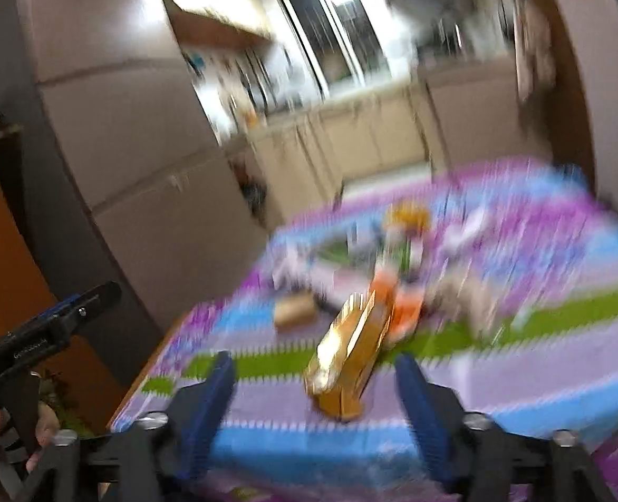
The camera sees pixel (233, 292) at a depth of 91.7 cm.
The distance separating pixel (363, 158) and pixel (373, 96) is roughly 58.5 cm.
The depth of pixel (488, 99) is 108.8 cm.
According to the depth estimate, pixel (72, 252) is 60.9 cm from the camera.
